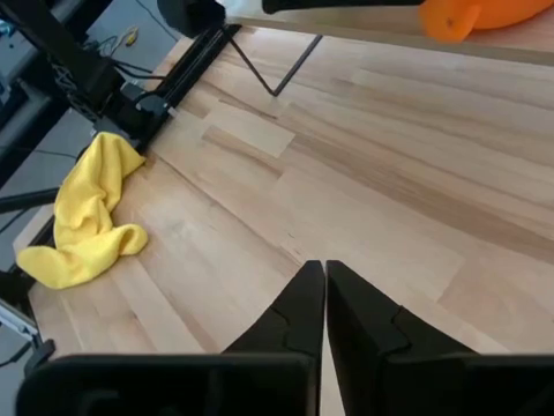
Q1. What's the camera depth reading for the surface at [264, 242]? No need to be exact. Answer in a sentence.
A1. From where the picture was taken, the surface at [264, 242] is about 447 millimetres away.

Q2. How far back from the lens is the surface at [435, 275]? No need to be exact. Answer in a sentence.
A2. Measured from the camera, the surface at [435, 275] is 327 millimetres away.

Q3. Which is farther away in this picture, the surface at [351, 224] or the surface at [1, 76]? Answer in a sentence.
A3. Between the surface at [351, 224] and the surface at [1, 76], the object deeper in the scene is the surface at [1, 76].

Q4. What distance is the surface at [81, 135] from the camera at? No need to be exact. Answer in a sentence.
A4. The surface at [81, 135] lies at roughly 901 millimetres from the camera.

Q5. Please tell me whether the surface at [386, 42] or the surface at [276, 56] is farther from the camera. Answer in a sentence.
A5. Between the surface at [386, 42] and the surface at [276, 56], the more distant from the lens is the surface at [276, 56].

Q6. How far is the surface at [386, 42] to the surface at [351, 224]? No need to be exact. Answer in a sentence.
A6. distance from the surface at [386, 42] to the surface at [351, 224] is roughly 180 millimetres

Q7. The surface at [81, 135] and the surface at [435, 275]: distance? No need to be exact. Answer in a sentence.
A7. The Euclidean distance from the surface at [81, 135] to the surface at [435, 275] measures 860 millimetres.

